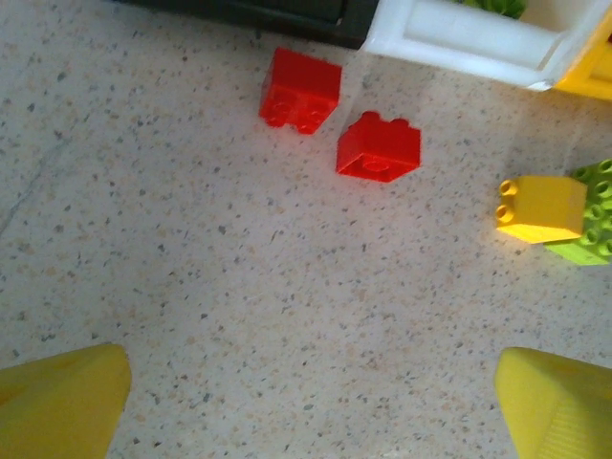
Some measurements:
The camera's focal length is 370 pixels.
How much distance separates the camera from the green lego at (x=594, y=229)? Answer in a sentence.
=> In camera coordinates, the green lego at (x=594, y=229) has a depth of 0.219 m.
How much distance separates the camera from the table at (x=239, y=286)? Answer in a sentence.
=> In camera coordinates, the table at (x=239, y=286) has a depth of 0.173 m.
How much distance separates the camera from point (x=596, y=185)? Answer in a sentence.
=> In camera coordinates, point (x=596, y=185) has a depth of 0.226 m.
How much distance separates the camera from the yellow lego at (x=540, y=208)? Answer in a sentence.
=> In camera coordinates, the yellow lego at (x=540, y=208) has a depth of 0.207 m.
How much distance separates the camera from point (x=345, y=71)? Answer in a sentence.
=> In camera coordinates, point (x=345, y=71) has a depth of 0.207 m.
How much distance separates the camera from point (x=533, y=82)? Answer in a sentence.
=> In camera coordinates, point (x=533, y=82) has a depth of 0.211 m.
